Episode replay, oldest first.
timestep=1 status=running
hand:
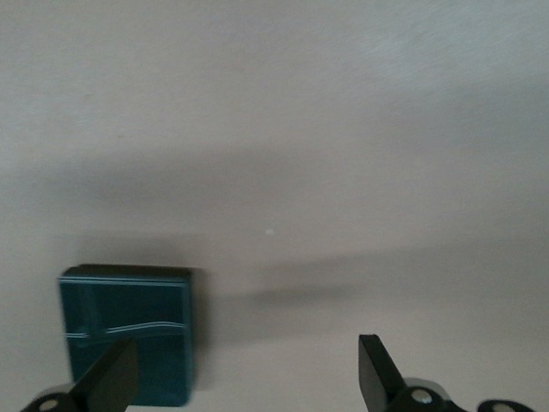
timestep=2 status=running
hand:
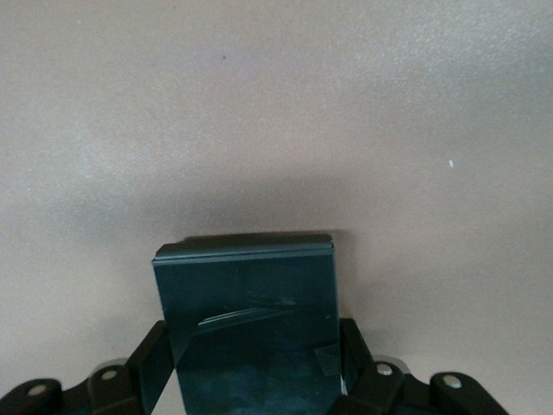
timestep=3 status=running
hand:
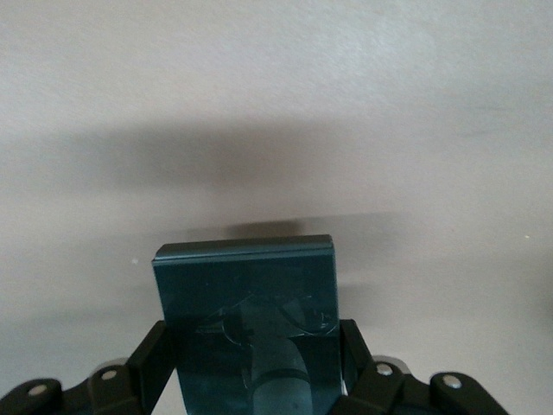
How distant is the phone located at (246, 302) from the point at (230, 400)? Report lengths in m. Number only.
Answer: 0.049
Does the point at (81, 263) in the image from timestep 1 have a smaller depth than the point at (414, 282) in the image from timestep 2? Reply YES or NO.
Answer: NO
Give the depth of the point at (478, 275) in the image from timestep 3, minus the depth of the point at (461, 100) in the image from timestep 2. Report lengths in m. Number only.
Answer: 0.056
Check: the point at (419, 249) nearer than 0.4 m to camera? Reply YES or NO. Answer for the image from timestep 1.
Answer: YES
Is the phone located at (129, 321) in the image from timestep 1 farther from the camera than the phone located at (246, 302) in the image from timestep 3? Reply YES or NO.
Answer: YES
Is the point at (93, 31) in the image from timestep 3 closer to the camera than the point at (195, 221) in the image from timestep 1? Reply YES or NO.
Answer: YES
